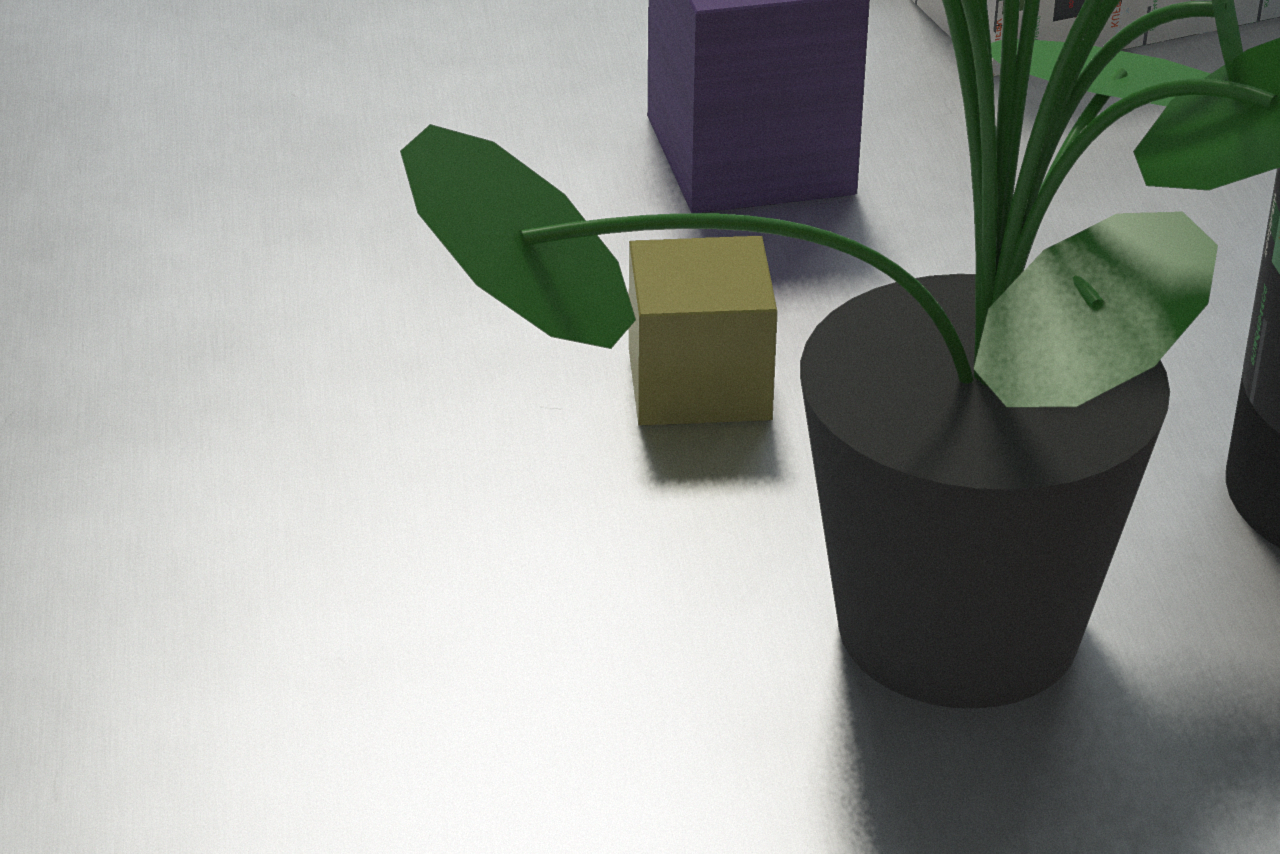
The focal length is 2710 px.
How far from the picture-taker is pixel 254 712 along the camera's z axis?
780 mm

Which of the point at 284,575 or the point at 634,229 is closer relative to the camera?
the point at 634,229

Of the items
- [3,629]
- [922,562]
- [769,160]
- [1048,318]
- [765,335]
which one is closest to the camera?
[1048,318]

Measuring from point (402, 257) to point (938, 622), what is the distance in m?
0.29

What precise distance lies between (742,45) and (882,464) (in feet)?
0.90

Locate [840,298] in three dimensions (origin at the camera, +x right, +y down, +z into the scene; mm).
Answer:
(70, -45, 952)

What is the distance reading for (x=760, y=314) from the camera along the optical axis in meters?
0.87

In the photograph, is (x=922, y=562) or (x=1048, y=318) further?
(x=922, y=562)

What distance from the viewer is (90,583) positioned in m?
0.82

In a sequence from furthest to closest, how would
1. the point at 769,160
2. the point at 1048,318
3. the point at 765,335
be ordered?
the point at 769,160 > the point at 765,335 > the point at 1048,318

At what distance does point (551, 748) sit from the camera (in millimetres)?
769

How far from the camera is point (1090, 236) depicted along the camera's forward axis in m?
0.69

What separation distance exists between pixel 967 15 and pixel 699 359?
23.1 cm

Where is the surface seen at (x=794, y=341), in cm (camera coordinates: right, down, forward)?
(5.3, -2.9, 93.0)

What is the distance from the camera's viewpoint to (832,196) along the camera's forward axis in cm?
100.4

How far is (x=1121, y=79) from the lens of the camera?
77.4cm

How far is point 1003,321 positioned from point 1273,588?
0.20m

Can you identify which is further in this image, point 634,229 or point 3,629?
point 3,629

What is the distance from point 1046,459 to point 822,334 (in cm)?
8.1

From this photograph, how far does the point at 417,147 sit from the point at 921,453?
0.540 ft

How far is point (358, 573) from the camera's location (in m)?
0.83

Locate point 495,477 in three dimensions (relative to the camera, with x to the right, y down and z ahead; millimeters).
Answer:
(-46, 16, 868)

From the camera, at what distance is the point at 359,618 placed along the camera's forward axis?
813mm
